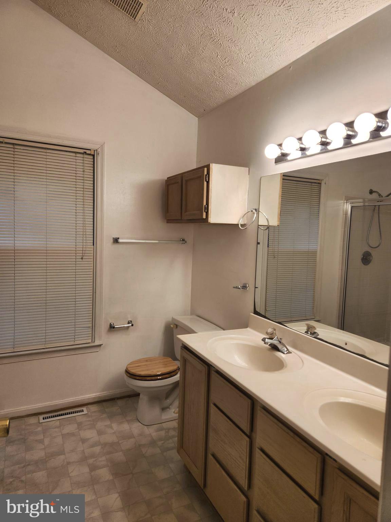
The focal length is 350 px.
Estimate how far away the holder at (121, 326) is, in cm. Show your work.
Endpoints: (109, 327), (133, 323)
Physical span ≈ 20.6 cm
Apparent span = √((133 − 109)² + (327 − 323)²) = 24 px
Depth = focal length × physical span ÷ apparent span = 350 × 20.6 ÷ 24 = 300.4 cm
